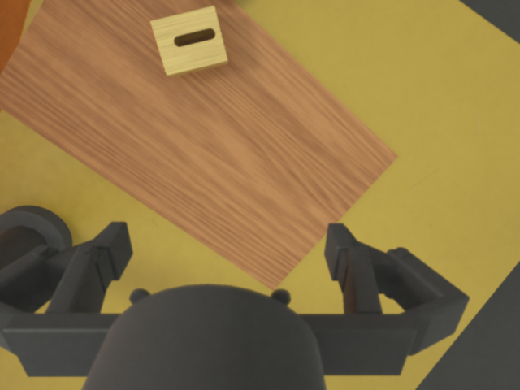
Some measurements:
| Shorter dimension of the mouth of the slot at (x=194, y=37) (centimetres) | 1.0 centimetres |
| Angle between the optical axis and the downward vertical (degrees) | 19° |
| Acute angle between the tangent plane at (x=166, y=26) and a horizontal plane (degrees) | 0° |
